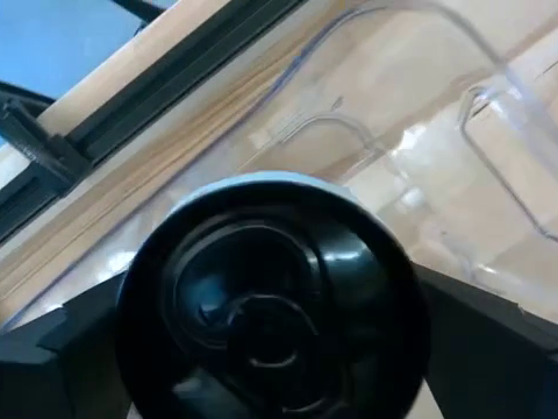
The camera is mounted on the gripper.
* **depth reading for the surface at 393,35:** 0.215 m.
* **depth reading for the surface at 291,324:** 0.075 m.
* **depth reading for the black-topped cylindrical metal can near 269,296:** 0.074 m.
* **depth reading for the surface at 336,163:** 0.221 m.
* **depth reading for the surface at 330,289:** 0.080 m.
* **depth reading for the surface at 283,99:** 0.216 m.
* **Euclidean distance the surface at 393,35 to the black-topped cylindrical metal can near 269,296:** 0.192 m.
